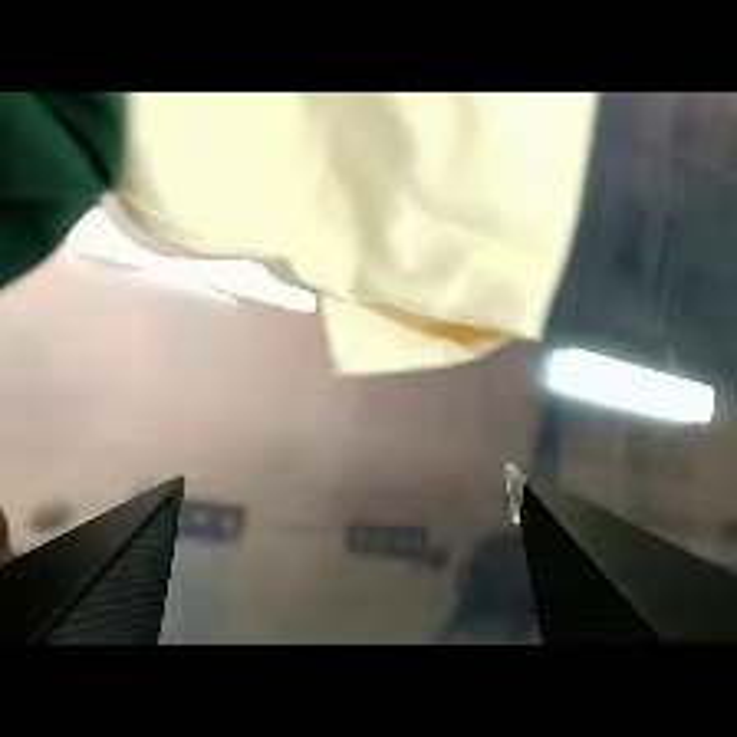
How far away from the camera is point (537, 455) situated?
41.0 centimetres

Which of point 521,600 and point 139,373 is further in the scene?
point 521,600

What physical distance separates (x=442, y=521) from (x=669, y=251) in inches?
8.51

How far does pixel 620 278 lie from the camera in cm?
43.7

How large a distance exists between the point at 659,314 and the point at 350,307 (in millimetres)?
216

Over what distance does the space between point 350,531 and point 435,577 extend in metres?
0.057

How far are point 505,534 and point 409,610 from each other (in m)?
0.066

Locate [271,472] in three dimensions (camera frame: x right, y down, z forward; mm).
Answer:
(-30, 38, 326)

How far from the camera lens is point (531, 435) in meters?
0.407

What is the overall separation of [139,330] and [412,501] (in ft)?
0.494

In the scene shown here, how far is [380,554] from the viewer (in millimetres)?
358

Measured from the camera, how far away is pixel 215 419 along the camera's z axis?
0.311 m

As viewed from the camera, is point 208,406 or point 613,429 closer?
point 208,406

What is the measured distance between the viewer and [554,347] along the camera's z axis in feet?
1.353

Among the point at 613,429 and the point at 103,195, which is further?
the point at 613,429

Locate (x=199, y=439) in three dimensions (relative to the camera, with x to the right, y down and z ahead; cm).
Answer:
(-5.6, 2.3, 30.8)

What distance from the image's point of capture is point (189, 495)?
306 millimetres

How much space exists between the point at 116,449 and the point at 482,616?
0.207m

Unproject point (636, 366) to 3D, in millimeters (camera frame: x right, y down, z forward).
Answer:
(167, -8, 450)

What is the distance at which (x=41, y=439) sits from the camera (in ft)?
0.902

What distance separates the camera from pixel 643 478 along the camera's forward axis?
46.0 cm
